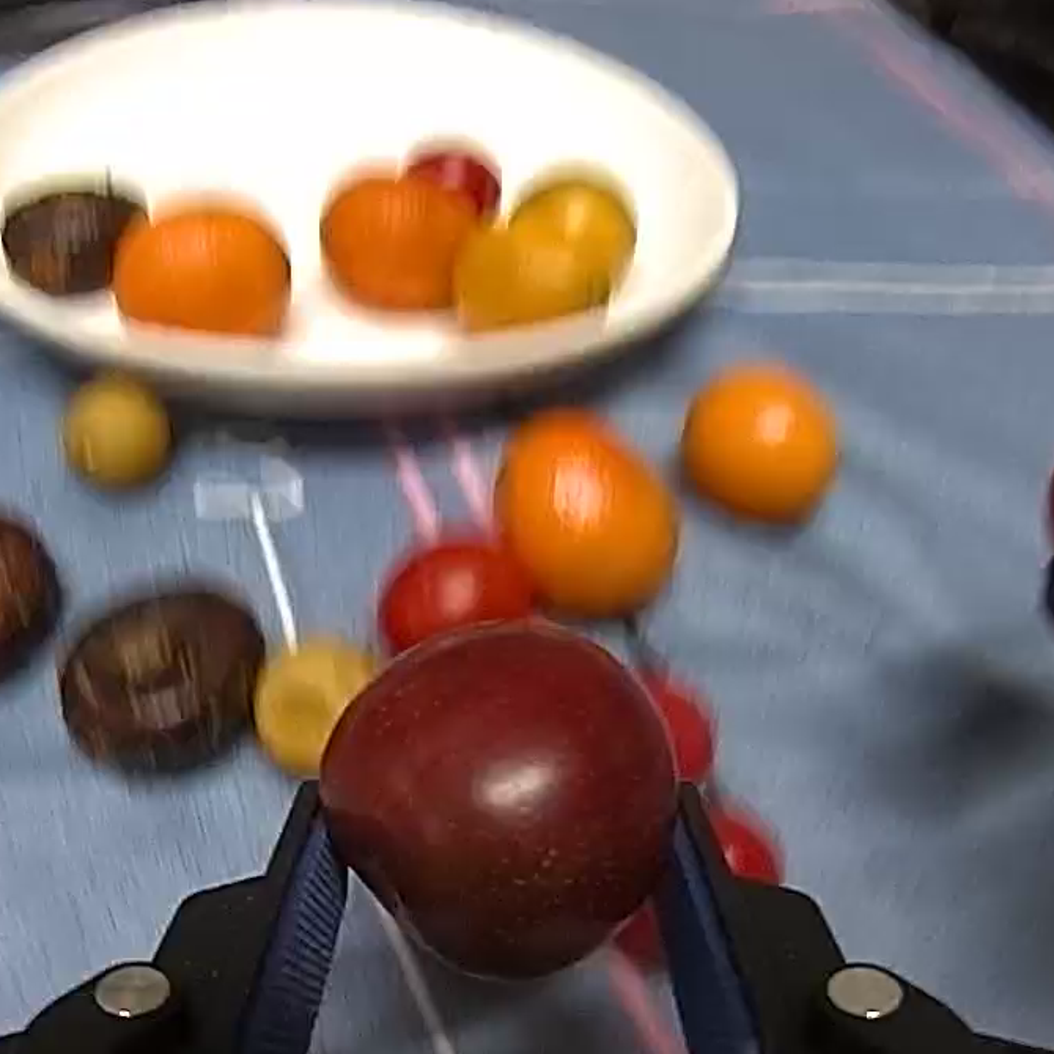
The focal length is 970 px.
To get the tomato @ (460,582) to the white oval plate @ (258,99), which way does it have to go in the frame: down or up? Up
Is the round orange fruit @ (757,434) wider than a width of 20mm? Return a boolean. True
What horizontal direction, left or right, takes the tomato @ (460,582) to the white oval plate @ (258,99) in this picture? Left
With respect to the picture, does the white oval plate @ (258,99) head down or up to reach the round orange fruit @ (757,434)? Down
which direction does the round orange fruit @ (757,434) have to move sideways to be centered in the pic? Left
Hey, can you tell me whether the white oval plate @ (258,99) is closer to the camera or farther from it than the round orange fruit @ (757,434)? Farther
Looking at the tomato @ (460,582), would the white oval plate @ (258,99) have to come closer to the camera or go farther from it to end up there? Closer
